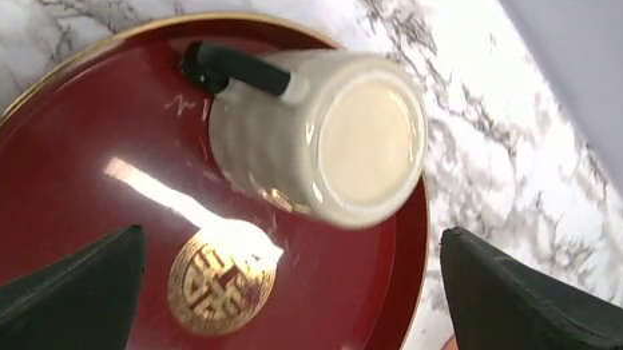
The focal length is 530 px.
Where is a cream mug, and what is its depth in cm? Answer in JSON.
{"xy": [317, 131], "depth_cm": 22.6}
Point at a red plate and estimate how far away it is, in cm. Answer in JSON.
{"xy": [100, 148], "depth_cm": 25.9}
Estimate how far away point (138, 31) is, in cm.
23.4
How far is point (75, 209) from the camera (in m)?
0.257
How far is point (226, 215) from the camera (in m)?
0.306
